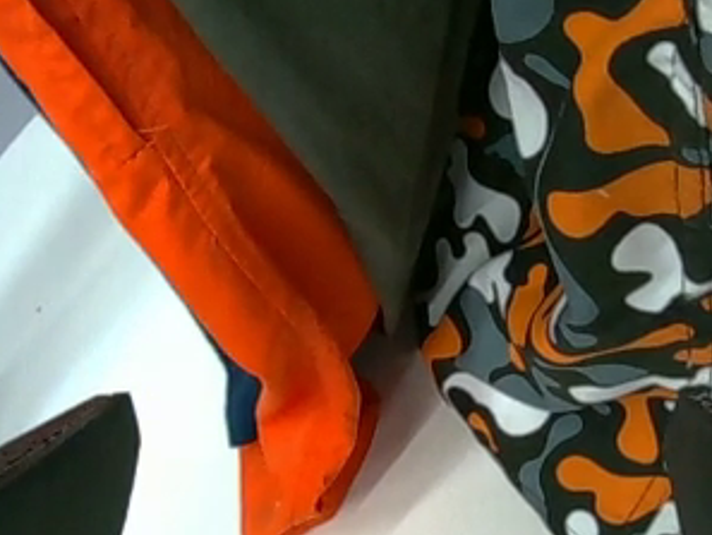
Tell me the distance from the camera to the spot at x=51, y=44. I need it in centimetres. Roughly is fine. 25 centimeters.
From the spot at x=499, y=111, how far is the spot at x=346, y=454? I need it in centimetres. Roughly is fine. 18 centimeters.
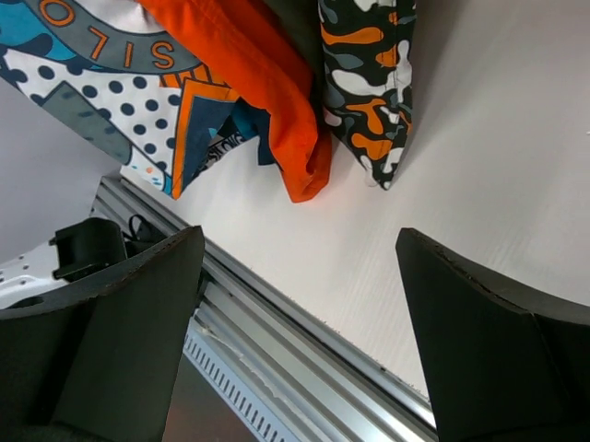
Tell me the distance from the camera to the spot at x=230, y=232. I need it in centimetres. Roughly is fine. 51 centimeters.
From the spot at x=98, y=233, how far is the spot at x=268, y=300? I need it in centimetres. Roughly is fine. 23 centimeters.
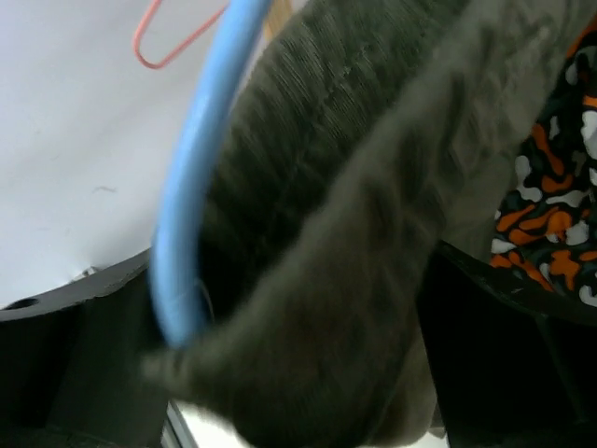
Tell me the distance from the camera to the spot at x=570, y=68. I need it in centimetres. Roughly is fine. 34 centimeters.
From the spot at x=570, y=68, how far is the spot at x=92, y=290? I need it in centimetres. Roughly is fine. 42 centimeters.
